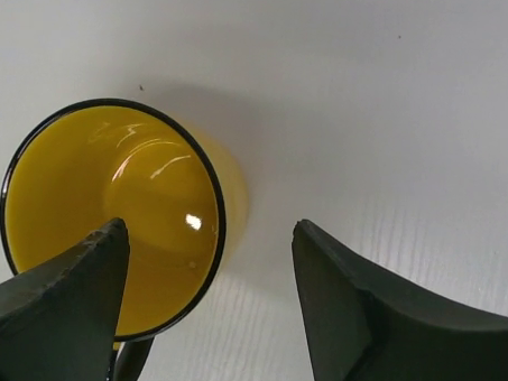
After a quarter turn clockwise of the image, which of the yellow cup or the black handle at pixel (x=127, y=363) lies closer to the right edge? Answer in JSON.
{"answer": "the yellow cup"}

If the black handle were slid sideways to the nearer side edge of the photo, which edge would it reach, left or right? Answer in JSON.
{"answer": "left"}

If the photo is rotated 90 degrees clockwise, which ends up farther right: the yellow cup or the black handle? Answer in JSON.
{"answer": "the yellow cup"}

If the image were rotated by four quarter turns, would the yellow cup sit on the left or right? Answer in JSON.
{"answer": "left"}

